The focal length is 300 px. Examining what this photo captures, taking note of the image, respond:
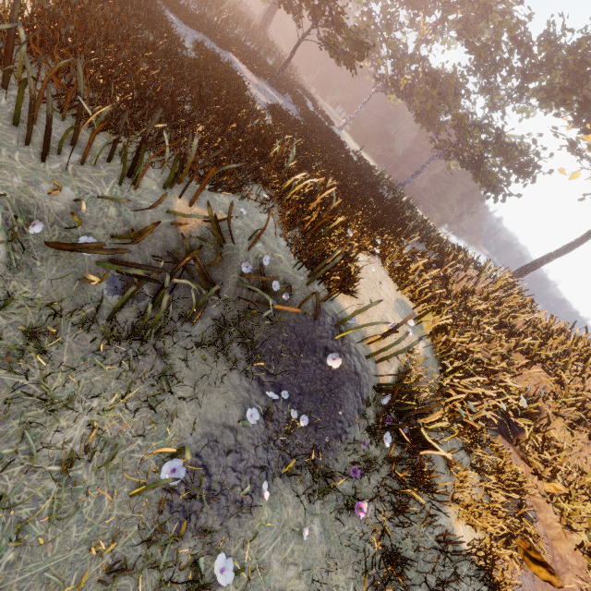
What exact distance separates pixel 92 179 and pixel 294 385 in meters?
4.49

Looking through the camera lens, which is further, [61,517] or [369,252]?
[369,252]

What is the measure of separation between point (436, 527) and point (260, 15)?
2500 inches

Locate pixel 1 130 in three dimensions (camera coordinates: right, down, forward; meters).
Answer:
(-3.59, -2.01, 3.61)

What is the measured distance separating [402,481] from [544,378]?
412 inches

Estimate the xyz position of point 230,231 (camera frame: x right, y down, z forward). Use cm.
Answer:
(-113, -111, 512)

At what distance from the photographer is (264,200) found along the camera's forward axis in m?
6.95

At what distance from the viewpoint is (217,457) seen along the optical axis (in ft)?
13.1

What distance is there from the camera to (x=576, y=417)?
10.9 m

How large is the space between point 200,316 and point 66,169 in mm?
2745

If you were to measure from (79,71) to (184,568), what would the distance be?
229 inches

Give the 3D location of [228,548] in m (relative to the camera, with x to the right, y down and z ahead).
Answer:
(-0.78, 2.95, 3.44)

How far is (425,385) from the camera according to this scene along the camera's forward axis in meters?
7.50

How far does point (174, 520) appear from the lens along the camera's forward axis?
10.8 ft

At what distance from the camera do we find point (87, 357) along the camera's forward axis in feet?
12.1

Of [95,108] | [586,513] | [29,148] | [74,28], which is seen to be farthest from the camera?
[586,513]

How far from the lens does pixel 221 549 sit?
339 cm

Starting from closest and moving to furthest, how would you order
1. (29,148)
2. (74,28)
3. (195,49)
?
(29,148), (74,28), (195,49)

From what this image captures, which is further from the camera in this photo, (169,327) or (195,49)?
(195,49)

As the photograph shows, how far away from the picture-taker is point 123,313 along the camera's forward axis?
4418mm

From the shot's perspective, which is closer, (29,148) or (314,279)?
(29,148)

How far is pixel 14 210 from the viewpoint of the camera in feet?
10.9

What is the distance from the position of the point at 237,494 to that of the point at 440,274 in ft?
45.2
